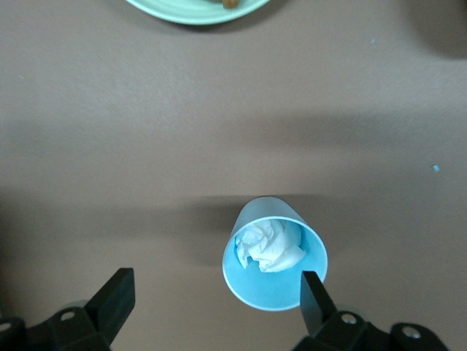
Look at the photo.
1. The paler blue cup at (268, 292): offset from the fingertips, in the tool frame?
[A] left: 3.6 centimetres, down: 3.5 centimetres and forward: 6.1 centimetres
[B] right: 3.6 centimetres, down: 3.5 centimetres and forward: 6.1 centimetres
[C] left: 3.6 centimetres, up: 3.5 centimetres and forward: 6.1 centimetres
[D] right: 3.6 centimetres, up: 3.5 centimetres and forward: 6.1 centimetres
[B] right: 3.6 centimetres, down: 3.5 centimetres and forward: 6.1 centimetres
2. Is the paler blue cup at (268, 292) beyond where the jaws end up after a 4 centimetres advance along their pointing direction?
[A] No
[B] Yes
[B] Yes
